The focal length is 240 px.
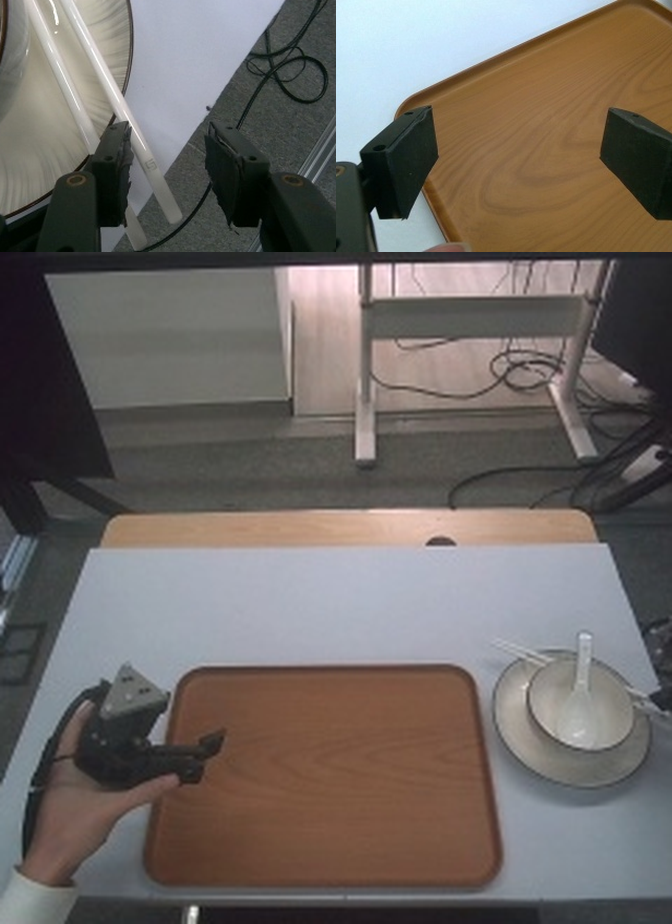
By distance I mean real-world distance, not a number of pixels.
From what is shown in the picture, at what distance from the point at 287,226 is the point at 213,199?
35.82 inches

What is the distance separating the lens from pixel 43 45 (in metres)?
0.12

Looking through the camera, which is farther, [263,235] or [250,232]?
[250,232]

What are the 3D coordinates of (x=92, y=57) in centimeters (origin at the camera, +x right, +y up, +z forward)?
(-4.0, 3.6, 12.1)

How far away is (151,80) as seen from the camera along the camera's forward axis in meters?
0.15

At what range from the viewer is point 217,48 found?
159 mm

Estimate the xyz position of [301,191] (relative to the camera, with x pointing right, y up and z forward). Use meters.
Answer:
(0.036, -0.018, 0.066)

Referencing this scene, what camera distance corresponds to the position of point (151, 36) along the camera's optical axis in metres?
0.15

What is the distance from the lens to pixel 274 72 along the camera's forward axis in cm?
95.9

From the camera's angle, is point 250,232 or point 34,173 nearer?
point 34,173

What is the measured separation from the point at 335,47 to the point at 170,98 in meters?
1.14

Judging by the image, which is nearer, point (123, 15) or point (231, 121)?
point (123, 15)

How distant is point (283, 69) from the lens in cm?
96.8

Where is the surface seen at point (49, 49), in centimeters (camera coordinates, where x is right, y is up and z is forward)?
(-6.3, 4.1, 12.1)

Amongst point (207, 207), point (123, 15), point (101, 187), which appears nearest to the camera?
point (101, 187)

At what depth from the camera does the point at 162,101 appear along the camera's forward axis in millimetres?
152

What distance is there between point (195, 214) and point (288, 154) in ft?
1.46

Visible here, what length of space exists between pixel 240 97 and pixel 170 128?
0.83 m

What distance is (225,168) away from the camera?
8.5 centimetres

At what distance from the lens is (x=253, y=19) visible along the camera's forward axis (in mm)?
165

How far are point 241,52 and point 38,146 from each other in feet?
0.46

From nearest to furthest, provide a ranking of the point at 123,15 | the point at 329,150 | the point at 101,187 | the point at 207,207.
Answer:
the point at 101,187 → the point at 123,15 → the point at 207,207 → the point at 329,150

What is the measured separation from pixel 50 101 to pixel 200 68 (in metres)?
0.09
